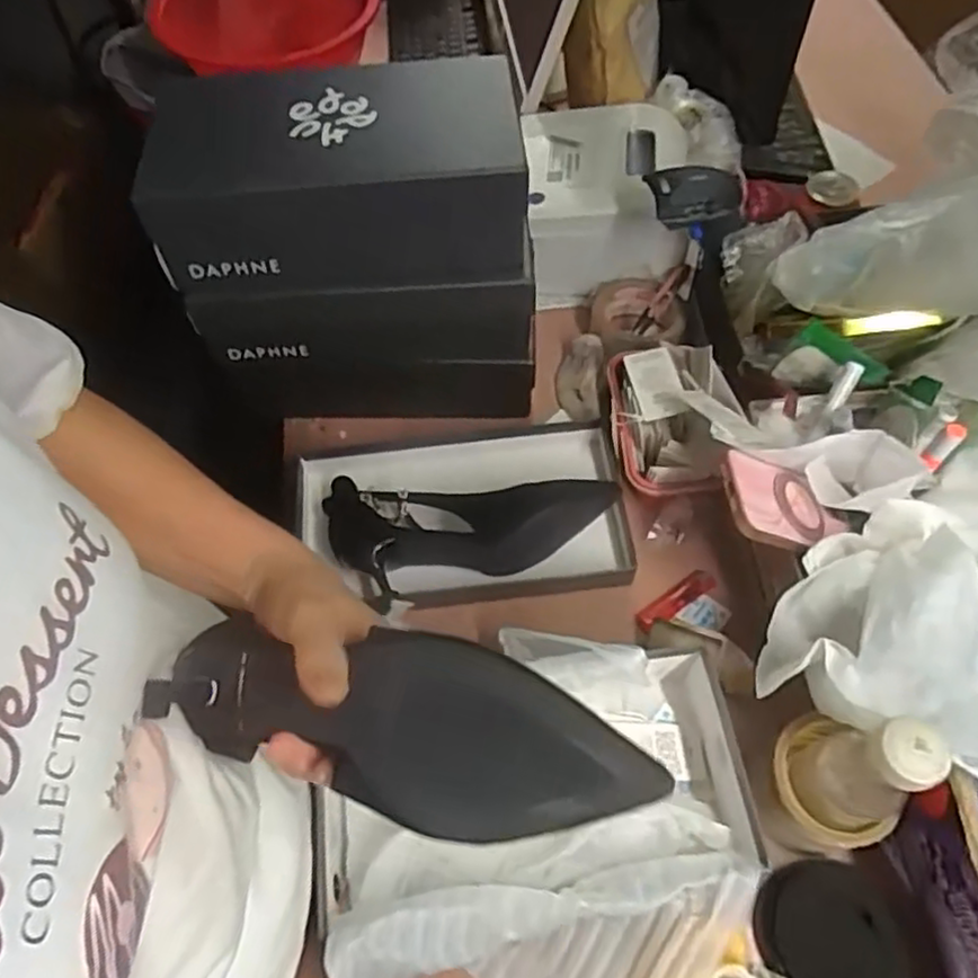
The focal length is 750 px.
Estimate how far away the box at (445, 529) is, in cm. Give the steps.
Edge pixels: (300, 538), (620, 499)
Real size ≈ 30.5 cm
Size in pixels = √((620 - 300)² + (538 - 499)²) = 322 px
Distance from the camera = focal length · real size / size in pixels = 750 · 30.5 / 322 = 71.0 cm
